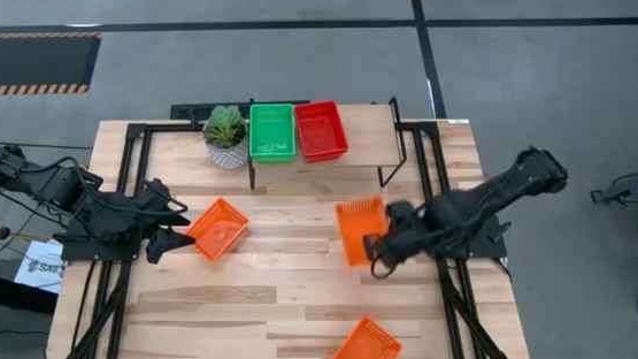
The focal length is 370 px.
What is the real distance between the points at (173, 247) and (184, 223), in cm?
7.9
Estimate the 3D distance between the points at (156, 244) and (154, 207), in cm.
7.4
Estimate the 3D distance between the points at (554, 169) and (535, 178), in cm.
9.5
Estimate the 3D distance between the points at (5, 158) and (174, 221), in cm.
32.7
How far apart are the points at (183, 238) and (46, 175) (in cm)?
25.9
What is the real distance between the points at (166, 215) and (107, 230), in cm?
23.5
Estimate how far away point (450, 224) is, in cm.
59.6
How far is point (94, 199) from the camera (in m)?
0.567
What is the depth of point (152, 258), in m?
0.642
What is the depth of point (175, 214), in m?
0.762
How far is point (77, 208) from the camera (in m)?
0.600
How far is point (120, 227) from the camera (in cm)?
66.3
